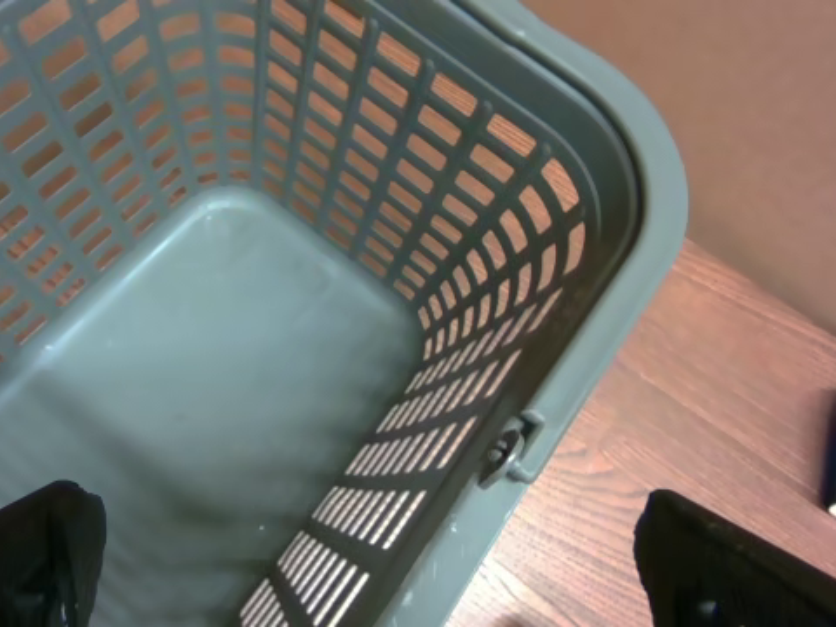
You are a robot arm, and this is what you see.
Query: hand lined up w/ the grey basket at 624,192 to within 0.05 m?
A: Yes
B: No
Result: B
Query: How far to go forward till I'm level with the grey basket at 624,192?
A: 0.151 m
B: 0.106 m
Result: A
